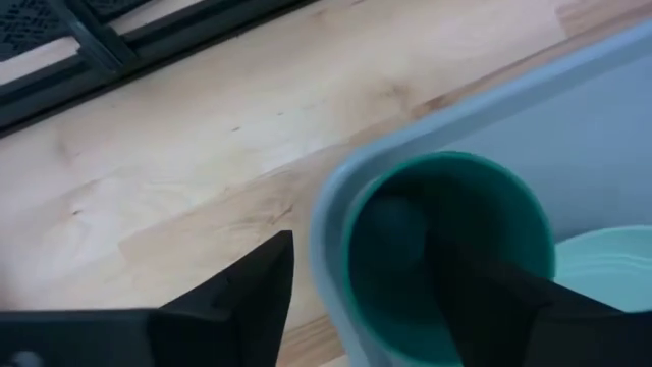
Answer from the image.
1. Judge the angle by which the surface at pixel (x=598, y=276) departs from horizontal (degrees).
15 deg
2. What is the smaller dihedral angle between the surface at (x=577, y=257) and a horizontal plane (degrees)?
44 deg
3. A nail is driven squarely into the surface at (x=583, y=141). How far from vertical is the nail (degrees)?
0 deg
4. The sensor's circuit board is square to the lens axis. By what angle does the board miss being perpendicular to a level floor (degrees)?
87 deg
